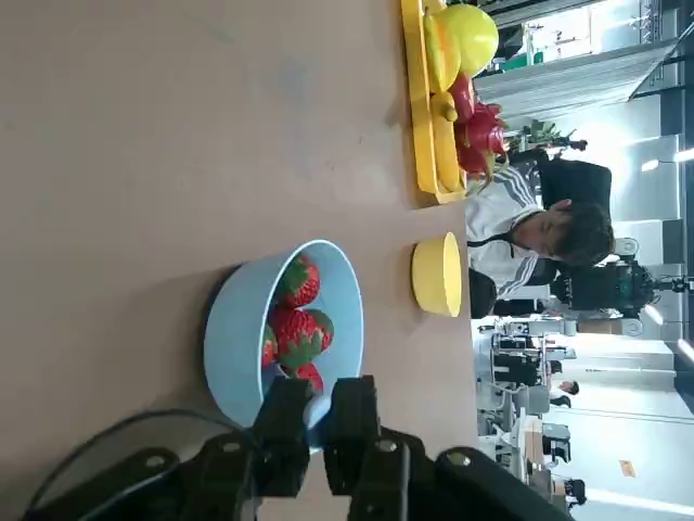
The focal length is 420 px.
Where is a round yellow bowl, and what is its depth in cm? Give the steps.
Position in the image: (436, 276)
Edges: (434, 237), (438, 313)
Apparent size = √((438 - 434)² + (313 - 237)²) = 76 px
Real size ≈ 10.2 cm
Distance from the camera = focal length × real size / apparent size = 420 × 10.2 / 76 = 56.4 cm
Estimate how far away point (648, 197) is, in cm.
565.2
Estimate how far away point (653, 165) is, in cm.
559.6
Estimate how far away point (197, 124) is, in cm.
22.6
